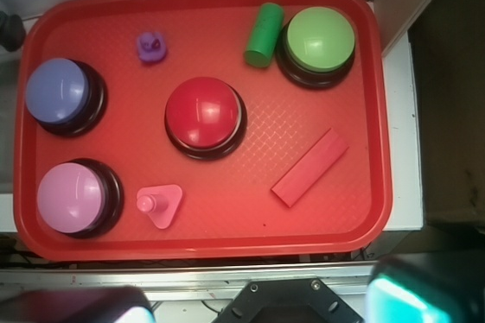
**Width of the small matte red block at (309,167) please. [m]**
about 0.029 m

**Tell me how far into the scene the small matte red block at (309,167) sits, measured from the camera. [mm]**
about 306 mm

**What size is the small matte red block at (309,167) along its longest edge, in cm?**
about 9.5 cm

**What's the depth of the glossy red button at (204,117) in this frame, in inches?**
about 10.9 in

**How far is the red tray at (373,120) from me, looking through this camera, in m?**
about 0.307 m

